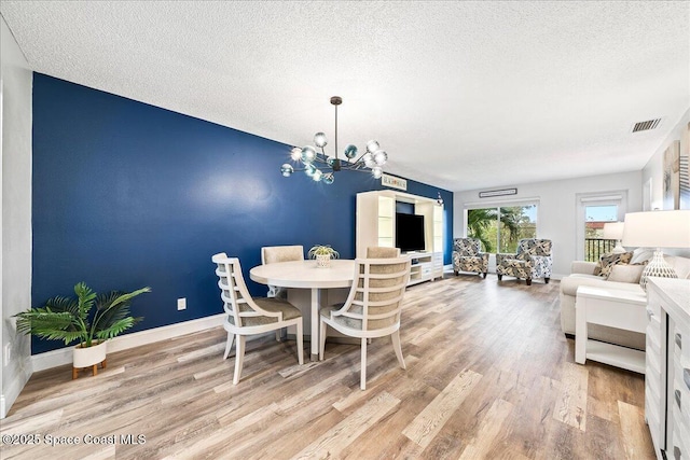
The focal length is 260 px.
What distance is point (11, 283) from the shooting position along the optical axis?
5.74 feet

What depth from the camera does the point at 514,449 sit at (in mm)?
1316

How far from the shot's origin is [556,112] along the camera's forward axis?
2676 mm

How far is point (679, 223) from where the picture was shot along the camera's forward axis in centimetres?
178

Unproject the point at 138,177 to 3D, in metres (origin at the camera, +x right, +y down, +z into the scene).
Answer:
(-1.99, -0.51, 2.52)

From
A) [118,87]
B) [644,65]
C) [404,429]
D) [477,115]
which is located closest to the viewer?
[404,429]

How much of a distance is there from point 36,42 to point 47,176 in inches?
37.5

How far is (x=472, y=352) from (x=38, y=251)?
372 cm

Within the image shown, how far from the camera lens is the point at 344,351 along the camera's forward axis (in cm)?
239

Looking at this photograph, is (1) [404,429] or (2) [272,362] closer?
(1) [404,429]

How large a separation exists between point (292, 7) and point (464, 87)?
154 centimetres

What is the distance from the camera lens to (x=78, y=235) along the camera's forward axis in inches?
87.9

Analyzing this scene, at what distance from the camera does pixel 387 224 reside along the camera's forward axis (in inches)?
189

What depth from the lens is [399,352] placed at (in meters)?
2.08

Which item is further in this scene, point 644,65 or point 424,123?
point 424,123

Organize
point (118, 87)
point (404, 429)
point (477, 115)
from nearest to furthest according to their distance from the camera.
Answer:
point (404, 429) → point (118, 87) → point (477, 115)

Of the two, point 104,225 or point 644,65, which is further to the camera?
point 104,225

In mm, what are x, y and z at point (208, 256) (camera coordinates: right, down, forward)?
(-1554, 307, 2973)

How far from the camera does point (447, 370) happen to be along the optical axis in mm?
2074

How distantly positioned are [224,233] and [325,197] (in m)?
1.63

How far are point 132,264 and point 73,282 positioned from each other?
403 millimetres

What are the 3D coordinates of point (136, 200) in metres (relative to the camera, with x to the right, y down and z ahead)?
(-2.01, -0.28, 2.51)

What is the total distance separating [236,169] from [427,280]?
438cm
